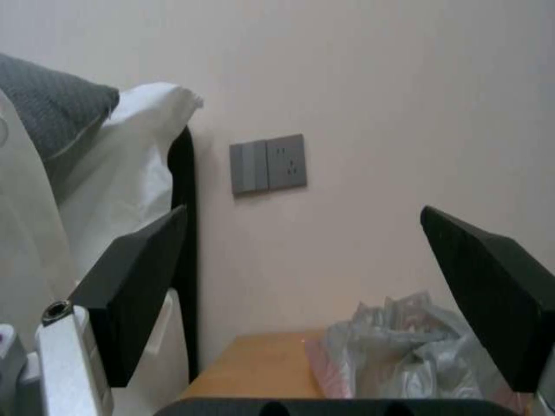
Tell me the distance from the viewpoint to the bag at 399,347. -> roughly 0.314 m
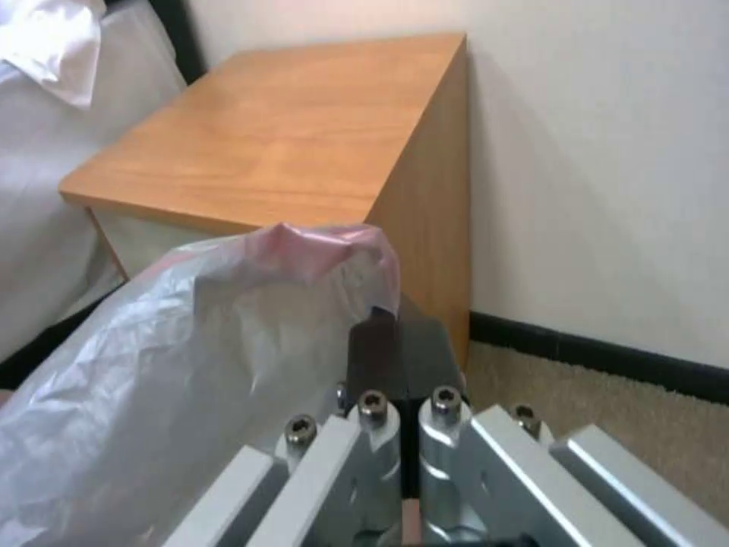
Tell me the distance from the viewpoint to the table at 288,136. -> roughly 0.369 m
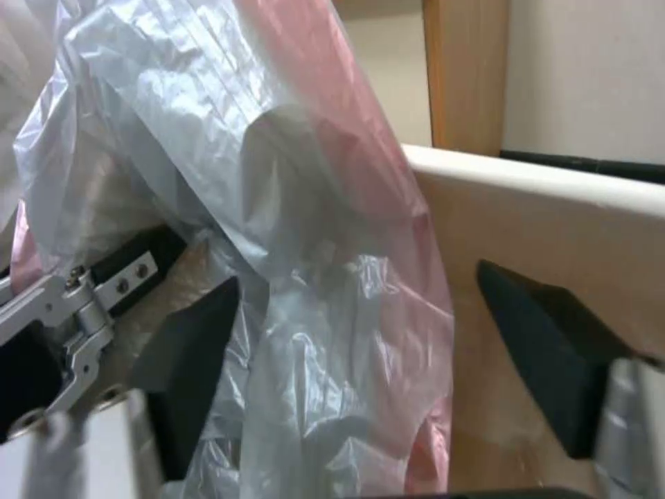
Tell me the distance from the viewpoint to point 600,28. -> roughly 0.486 m
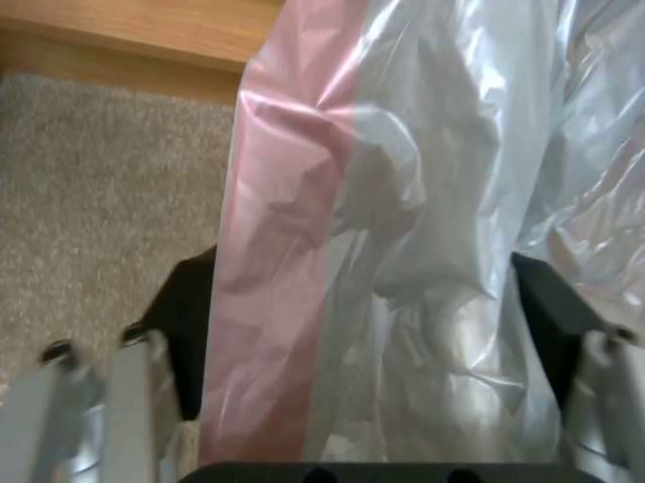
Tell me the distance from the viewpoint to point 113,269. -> roughly 0.319 m
